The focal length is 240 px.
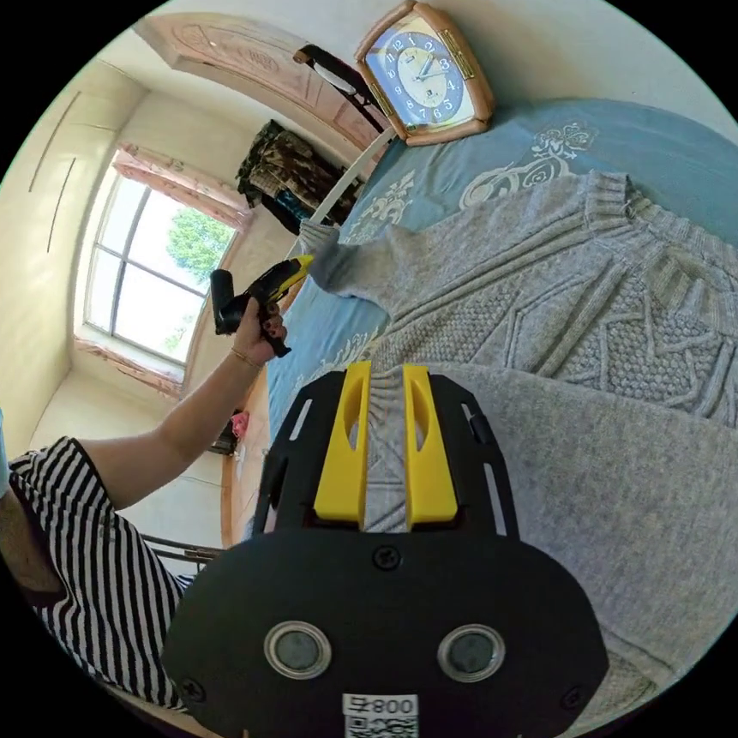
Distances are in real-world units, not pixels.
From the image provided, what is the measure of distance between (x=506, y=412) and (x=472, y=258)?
16.3 centimetres

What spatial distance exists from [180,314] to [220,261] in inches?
36.53

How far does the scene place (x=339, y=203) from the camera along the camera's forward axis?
145.8 cm

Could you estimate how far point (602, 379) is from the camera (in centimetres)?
10.5

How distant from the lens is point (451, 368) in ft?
0.657

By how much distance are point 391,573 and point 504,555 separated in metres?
0.027

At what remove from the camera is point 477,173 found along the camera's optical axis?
27.2 cm

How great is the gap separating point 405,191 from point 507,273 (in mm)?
389

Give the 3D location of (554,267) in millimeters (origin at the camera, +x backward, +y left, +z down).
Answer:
(-147, -146, -82)

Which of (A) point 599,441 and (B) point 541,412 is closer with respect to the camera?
(A) point 599,441

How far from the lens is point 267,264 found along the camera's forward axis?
7.490 ft

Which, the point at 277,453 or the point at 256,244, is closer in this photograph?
the point at 277,453

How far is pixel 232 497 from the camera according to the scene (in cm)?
287.9

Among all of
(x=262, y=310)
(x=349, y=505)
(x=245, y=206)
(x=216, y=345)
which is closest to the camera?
(x=349, y=505)

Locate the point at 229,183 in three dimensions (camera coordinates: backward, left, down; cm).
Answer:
(-165.6, 134.6, -173.3)

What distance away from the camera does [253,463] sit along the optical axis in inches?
93.48

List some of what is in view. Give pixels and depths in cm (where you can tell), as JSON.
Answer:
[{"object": "gray sweater", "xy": [590, 315], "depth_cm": 11.7}, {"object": "bright window", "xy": [158, 276]}, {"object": "striped sleeve", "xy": [94, 547]}]

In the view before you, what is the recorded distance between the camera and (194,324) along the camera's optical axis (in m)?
2.565
